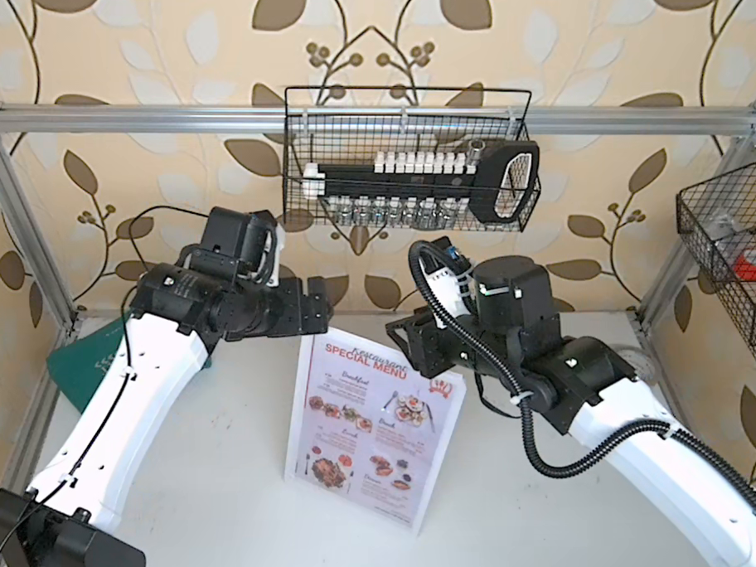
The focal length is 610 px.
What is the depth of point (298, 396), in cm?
87.9
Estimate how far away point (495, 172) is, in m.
0.839
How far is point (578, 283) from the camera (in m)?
1.182
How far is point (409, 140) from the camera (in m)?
0.941
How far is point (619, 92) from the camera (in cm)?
92.4
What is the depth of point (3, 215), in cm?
105.2
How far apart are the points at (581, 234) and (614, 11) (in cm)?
38.0
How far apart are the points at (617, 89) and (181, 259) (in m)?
0.729
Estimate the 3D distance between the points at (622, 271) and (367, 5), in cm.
69.9
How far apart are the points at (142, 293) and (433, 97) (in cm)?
61.1
